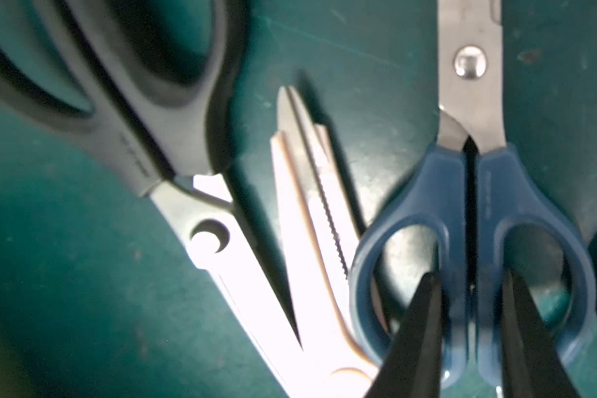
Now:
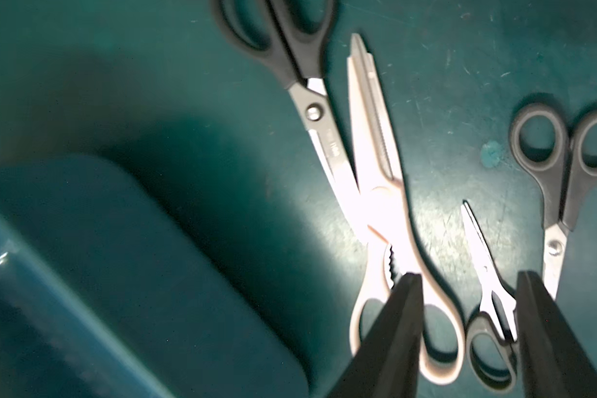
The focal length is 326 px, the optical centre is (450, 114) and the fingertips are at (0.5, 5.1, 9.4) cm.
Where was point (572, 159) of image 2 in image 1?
out of view
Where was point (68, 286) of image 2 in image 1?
out of view
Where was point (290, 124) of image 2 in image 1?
[167, 247]
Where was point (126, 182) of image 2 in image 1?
out of view
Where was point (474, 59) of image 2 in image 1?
[541, 145]
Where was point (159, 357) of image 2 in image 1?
out of view
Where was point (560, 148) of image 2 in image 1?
out of view
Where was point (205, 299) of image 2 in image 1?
out of view
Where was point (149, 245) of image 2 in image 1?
out of view
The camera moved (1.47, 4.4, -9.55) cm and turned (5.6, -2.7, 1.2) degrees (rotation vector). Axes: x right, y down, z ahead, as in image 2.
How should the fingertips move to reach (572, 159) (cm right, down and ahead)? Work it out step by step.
Match in image 1: out of view, so can't triangulate
Estimated depth ≈ 17.8 cm
Right of the camera ≈ 6.6 cm
Down from the camera ≈ 2.3 cm
From the fingertips = (right, down, depth) − fingertips = (6.6, 2.3, 17.8) − (0.5, 5.1, 9.4) = (6.1, -2.8, 8.4) cm
Would closing now pinch that exact spot? no
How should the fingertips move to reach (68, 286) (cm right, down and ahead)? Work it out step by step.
Match in image 1: out of view, so can't triangulate
Estimated depth ≈ 14.8 cm
Right of the camera ≈ -17.4 cm
Down from the camera ≈ 7.3 cm
From the fingertips = (right, down, depth) − fingertips = (-17.4, 7.3, 14.8) − (0.5, 5.1, 9.4) = (-17.9, 2.2, 5.4) cm
Would closing now pinch that exact spot? no
